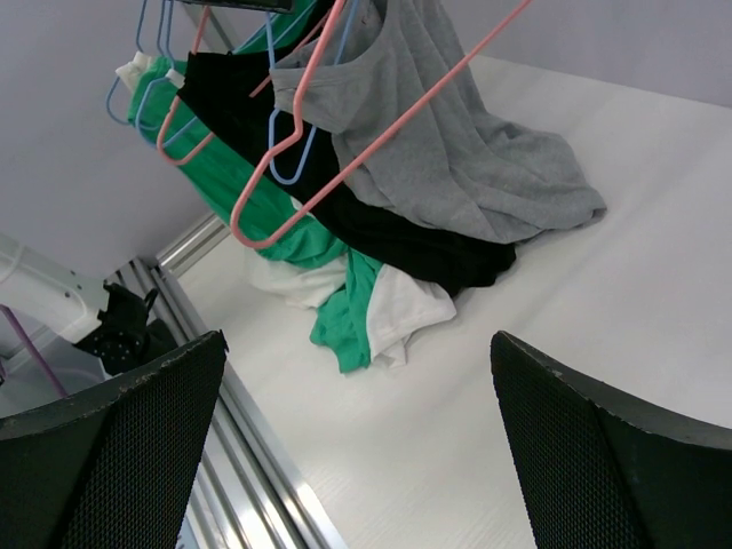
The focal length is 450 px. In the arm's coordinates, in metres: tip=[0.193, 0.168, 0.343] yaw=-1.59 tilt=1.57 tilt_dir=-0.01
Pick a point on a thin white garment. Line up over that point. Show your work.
Thin white garment: pixel (405, 305)
Where the gripper would land: (484, 531)
Gap right in the picture ≈ -0.045 m
Gap up in the picture ≈ 0.220 m
Picture right, in the arm's axes = (cos(yaw), sin(yaw)) = (cos(-1.59), sin(-1.59)) = (-0.019, -1.000)
Picture up, in the arm's axes = (-sin(yaw), cos(yaw)) = (1.000, -0.019)
Move = gap right × picture right + gap up × picture up = -0.045 × (-0.019, -1.000) + 0.220 × (1.000, -0.019) = (0.221, 0.041) m
Target = tip + move = (0.193, 0.168) + (0.221, 0.041) = (0.414, 0.209) m
Length of the move = √(0.221² + 0.041²) = 0.225 m
Lined up to begin with (within 0.02 m)? 0.225 ≥ 0.02, so no
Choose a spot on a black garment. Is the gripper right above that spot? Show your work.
Black garment: pixel (459, 262)
Where the gripper would land: (484, 531)
Gap right in the picture ≈ 0.021 m (measured in the arm's xy plane; from this camera angle, the point appears left of the landing spot)
Gap up in the picture ≈ 0.271 m
Picture right, in the arm's axes = (cos(yaw), sin(yaw)) = (cos(-1.59), sin(-1.59)) = (-0.019, -1.000)
Picture up, in the arm's axes = (-sin(yaw), cos(yaw)) = (1.000, -0.019)
Move = gap right × picture right + gap up × picture up = 0.021 × (-0.019, -1.000) + 0.271 × (1.000, -0.019) = (0.271, -0.026) m
Target = tip + move = (0.193, 0.168) + (0.271, -0.026) = (0.464, 0.142) m
Length of the move = √(0.271² + (-0.026)²) = 0.272 m
Lined up (within 0.02 m)? 0.272 ≥ 0.02, so no
